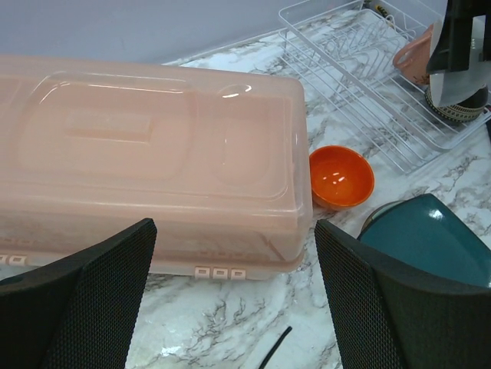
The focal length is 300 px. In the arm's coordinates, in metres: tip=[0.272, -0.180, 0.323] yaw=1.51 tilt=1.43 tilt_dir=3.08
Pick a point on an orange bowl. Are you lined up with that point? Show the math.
Orange bowl: pixel (341, 176)
Spot straight below the gripper: (232, 320)
Gap right in the image ≈ 0.177 m
Gap up in the image ≈ 0.221 m
Image right, in the arm's axes = (cos(yaw), sin(yaw)) = (cos(1.51), sin(1.51)) = (0.061, 0.998)
Image up, in the arm's axes = (-sin(yaw), cos(yaw)) = (-0.998, 0.061)
Move = gap right · image right + gap up · image up = 0.177 · (0.061, 0.998) + 0.221 · (-0.998, 0.061) = (-0.210, 0.190) m
Target = tip + move = (0.272, -0.180) + (-0.210, 0.190) = (0.062, 0.010) m
Distance to move = √((-0.210)² + 0.190²) = 0.283 m
Lined up (within 0.02 m)? 0.283 ≥ 0.02, so no
